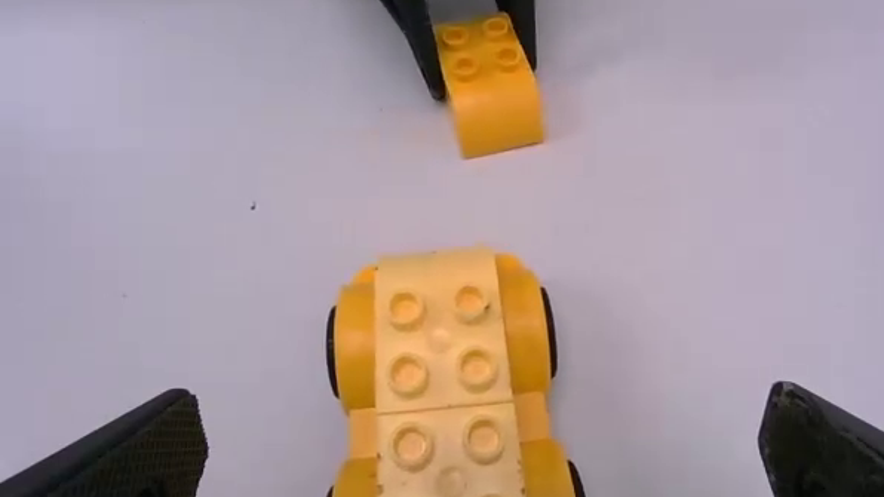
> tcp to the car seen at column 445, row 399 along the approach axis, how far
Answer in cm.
It's 3 cm.
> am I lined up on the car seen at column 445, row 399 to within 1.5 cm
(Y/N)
N
